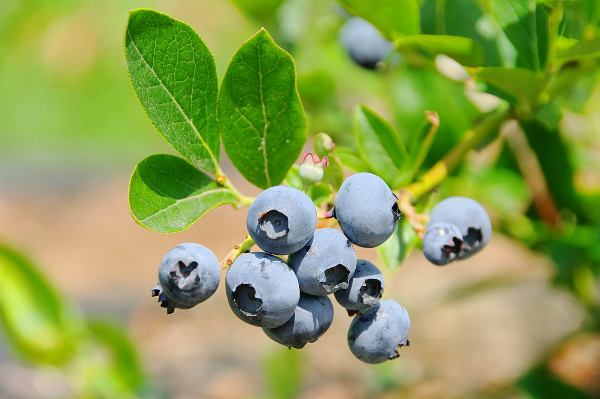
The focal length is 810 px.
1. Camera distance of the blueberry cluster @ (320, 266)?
about 16.6 cm
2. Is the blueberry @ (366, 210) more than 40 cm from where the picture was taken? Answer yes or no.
no
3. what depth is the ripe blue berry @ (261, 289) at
about 16.3 cm
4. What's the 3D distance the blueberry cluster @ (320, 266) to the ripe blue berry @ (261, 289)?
about 1.3 cm
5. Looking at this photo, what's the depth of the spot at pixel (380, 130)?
about 21.9 cm
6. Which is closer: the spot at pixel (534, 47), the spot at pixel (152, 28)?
the spot at pixel (152, 28)
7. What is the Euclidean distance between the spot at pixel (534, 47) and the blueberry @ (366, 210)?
about 7.2 cm
